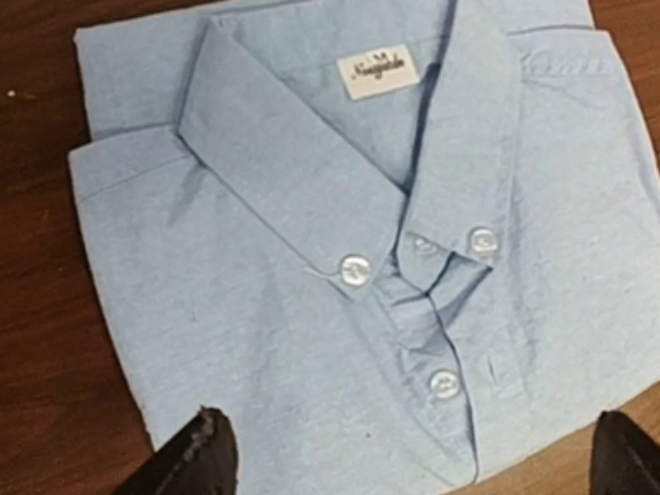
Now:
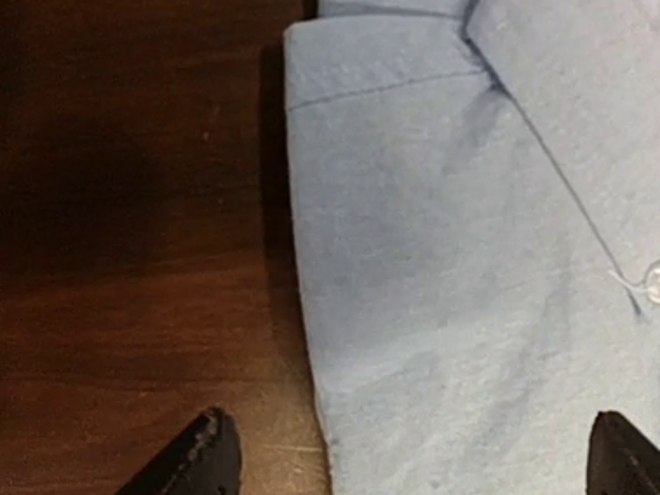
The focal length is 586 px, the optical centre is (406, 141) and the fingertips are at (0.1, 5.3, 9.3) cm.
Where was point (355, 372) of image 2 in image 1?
[143, 358]
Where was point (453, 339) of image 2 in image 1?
[204, 329]
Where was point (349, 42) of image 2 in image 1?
[103, 155]
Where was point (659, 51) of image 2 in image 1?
[309, 110]
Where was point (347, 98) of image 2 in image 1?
[106, 190]
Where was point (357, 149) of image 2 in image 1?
[117, 219]
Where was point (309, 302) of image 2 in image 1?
[109, 320]
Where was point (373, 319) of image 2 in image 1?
[146, 322]
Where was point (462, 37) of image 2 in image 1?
[176, 135]
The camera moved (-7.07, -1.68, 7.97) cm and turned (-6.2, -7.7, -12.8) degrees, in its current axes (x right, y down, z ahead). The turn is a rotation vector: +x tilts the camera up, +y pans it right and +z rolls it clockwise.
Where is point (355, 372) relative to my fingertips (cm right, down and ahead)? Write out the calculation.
In image 1: (143, 358)
Lens distortion: too large to triangulate
Estimated depth ≈ 13.1 cm
Right of the camera ≈ -1.2 cm
Down from the camera ≈ 5.5 cm
From the fingertips = (right, down, depth) - fingertips = (-1.2, 5.5, 13.1) - (0.1, 5.3, 9.3) = (-1.3, 0.2, 3.8) cm
Between the fingers? no
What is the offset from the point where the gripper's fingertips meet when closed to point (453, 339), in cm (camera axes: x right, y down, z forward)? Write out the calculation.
In image 1: (204, 329)
Lens distortion: too large to triangulate
Estimated depth ≈ 13.9 cm
Right of the camera ≈ 1.2 cm
Down from the camera ≈ 4.9 cm
From the fingertips = (right, down, depth) - fingertips = (1.2, 4.9, 13.9) - (0.1, 5.3, 9.3) = (1.1, -0.4, 4.6) cm
Between the fingers? no
